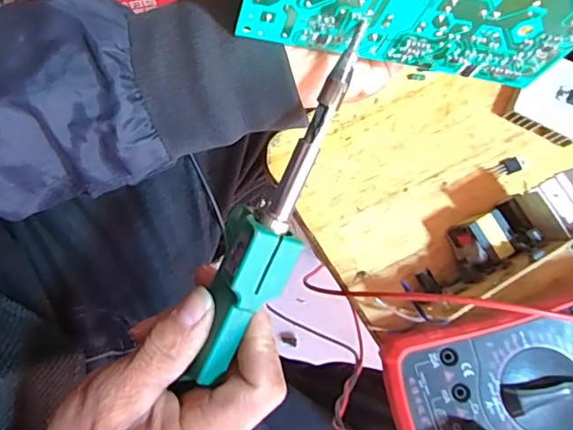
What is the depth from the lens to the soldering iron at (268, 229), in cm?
23.5
